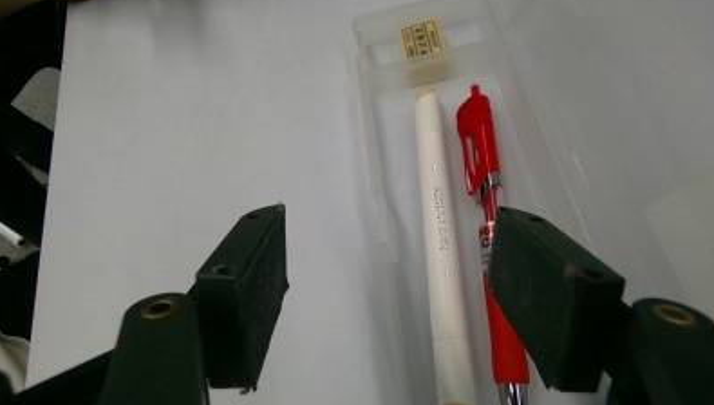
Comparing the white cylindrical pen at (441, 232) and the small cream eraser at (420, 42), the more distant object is the small cream eraser.
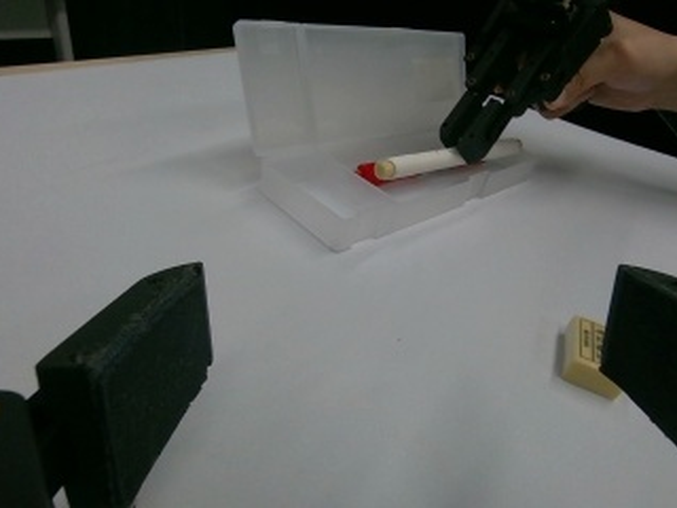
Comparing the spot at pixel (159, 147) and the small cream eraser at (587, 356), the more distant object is the spot at pixel (159, 147).
